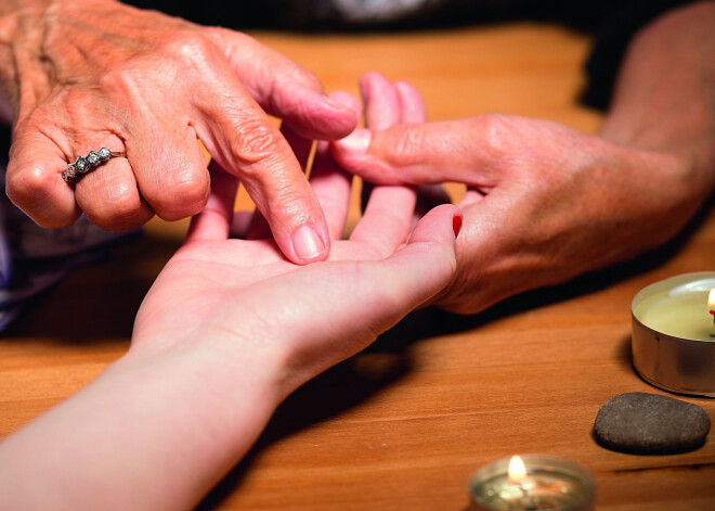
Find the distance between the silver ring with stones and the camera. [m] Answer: about 0.344 m
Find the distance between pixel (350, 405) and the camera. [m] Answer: about 0.332 m
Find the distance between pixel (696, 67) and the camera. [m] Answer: about 0.472 m
